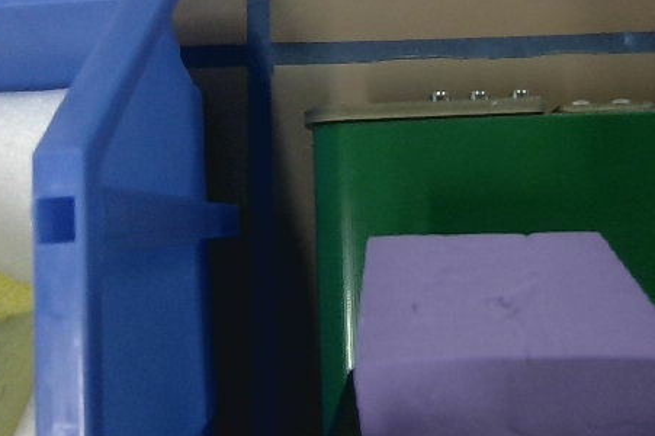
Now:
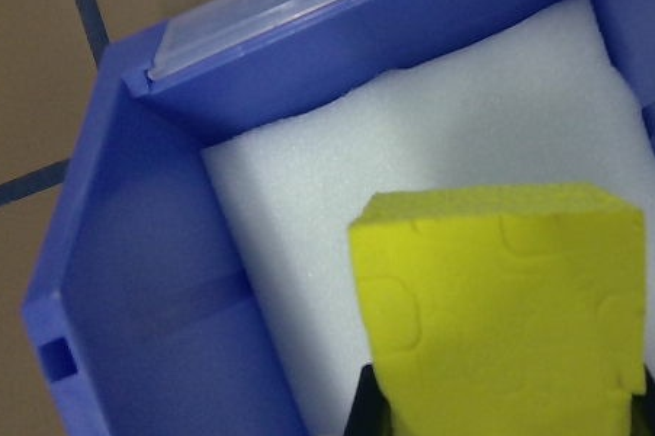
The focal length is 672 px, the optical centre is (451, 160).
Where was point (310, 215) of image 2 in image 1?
out of view
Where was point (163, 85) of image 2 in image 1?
out of view
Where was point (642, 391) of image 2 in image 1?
on the gripper
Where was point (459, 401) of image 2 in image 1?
out of view
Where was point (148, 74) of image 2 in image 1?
out of view
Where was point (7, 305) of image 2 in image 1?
out of view
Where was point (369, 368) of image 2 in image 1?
on the gripper
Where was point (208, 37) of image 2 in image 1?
out of view
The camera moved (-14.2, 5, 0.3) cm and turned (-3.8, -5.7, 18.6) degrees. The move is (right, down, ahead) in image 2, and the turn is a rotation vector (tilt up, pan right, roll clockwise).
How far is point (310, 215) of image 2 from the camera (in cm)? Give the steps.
In image 1: out of view, so can't triangulate
Estimated depth ≈ 27.8 cm
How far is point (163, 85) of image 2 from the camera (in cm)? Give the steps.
In image 1: out of view, so can't triangulate
Estimated depth ≈ 24.3 cm
